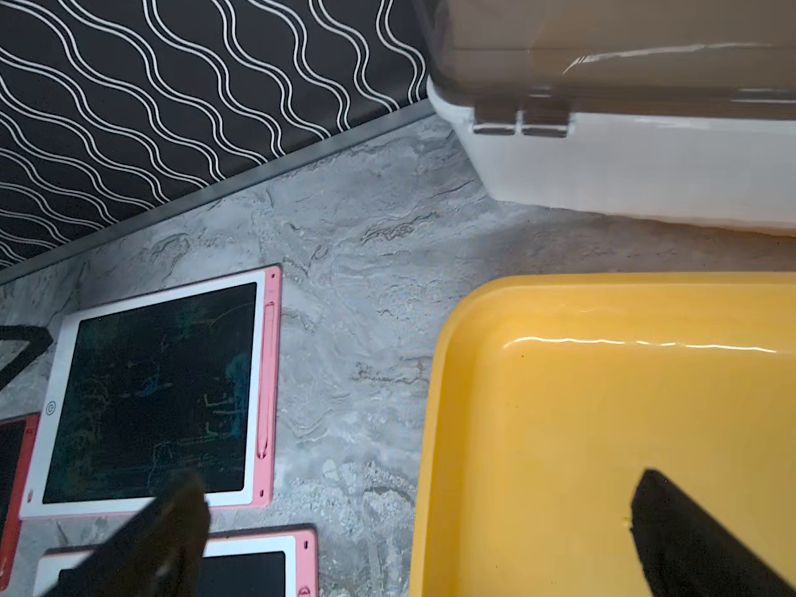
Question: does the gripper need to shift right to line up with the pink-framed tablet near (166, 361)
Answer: no

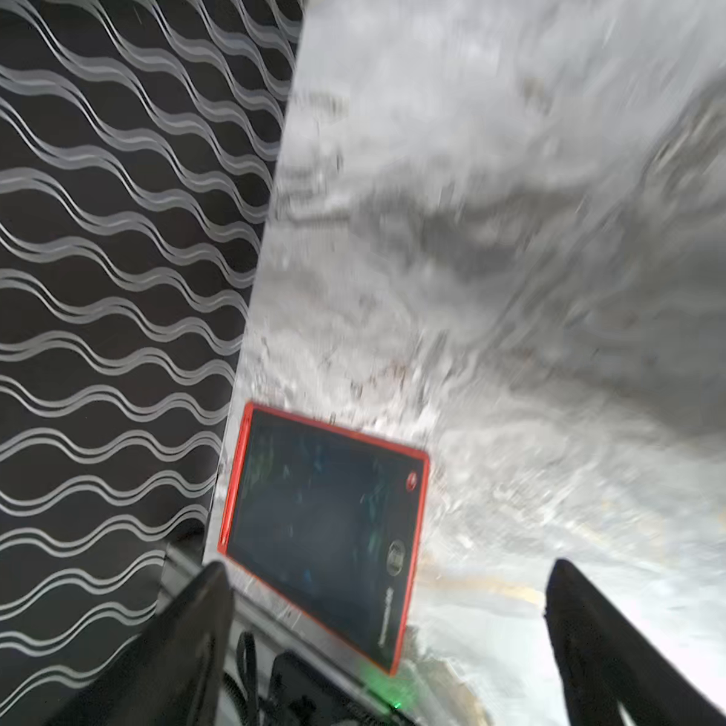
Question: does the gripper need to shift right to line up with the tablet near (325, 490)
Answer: no

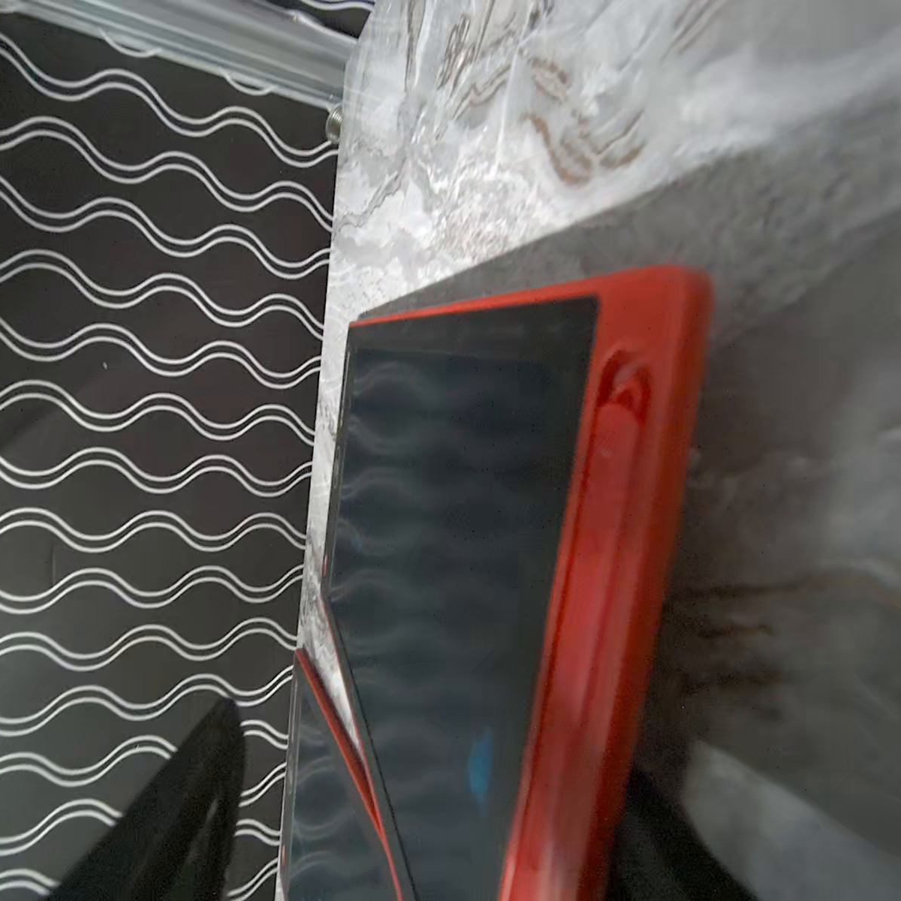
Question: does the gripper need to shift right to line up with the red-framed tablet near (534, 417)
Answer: yes

